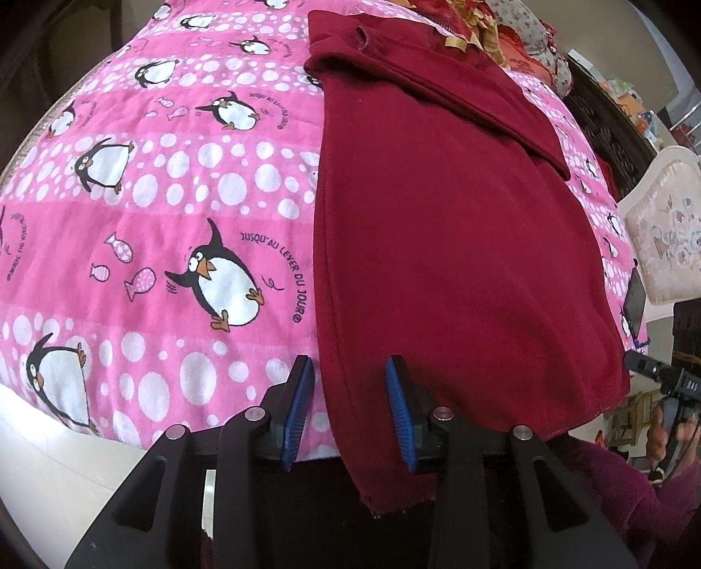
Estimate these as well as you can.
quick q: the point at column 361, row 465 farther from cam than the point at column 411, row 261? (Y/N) N
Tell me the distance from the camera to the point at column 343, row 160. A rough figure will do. 16 cm
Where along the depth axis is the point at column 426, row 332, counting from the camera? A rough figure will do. 14 cm
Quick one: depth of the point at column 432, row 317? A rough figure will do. 14 cm
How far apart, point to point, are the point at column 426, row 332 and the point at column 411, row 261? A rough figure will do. 4 cm
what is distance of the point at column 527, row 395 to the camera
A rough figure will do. 14 cm
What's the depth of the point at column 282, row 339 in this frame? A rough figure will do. 13 cm
